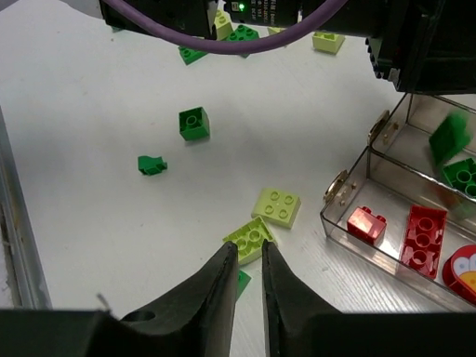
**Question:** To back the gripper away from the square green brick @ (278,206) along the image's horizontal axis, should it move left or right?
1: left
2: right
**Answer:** 1: left

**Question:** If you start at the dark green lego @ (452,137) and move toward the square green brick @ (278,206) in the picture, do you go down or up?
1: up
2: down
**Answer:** 2: down

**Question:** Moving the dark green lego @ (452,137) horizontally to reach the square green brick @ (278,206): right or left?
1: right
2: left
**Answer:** 2: left

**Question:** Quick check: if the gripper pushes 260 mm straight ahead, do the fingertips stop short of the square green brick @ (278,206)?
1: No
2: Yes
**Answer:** 1: No

